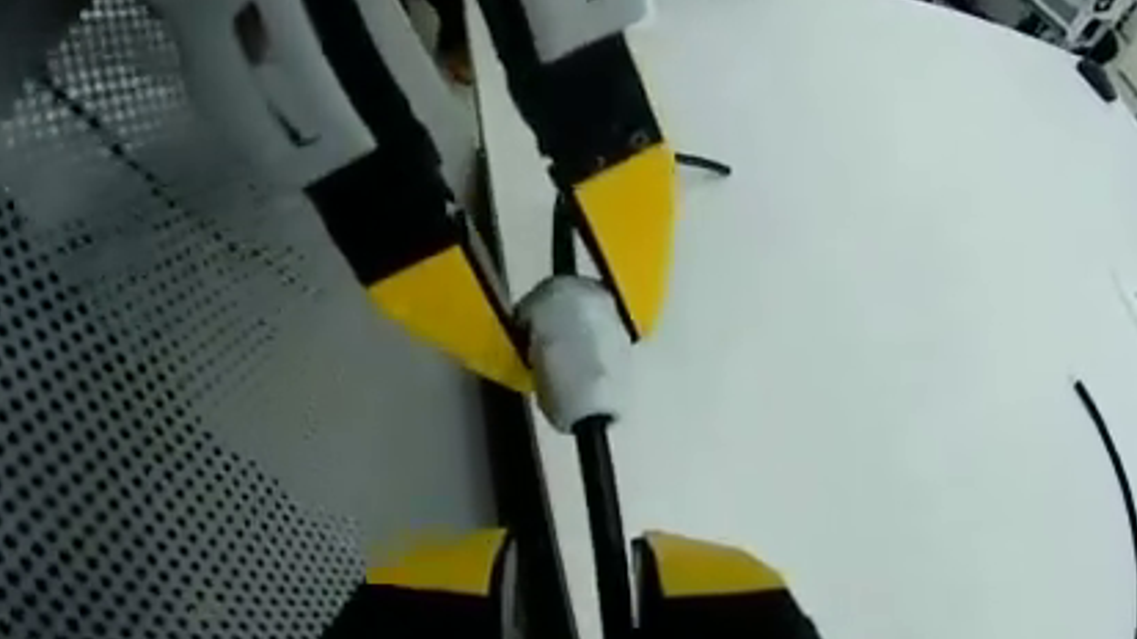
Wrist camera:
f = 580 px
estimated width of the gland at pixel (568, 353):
19 mm
